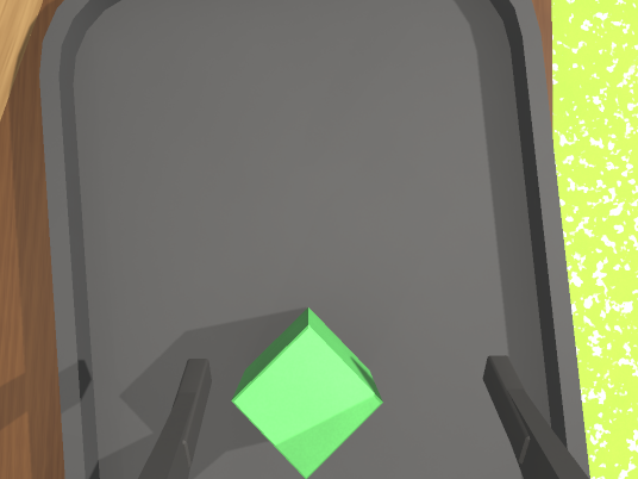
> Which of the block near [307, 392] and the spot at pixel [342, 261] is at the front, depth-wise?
The block near [307, 392] is closest.
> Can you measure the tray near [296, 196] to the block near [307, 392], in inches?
Approximately 2.8 in.
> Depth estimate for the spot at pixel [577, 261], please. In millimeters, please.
Roughly 179 mm from the viewpoint.
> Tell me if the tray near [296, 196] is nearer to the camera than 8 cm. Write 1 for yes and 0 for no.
0
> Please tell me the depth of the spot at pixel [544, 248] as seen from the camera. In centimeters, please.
I'd estimate 16.6 cm.
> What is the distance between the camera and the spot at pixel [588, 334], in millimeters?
Its depth is about 180 mm.
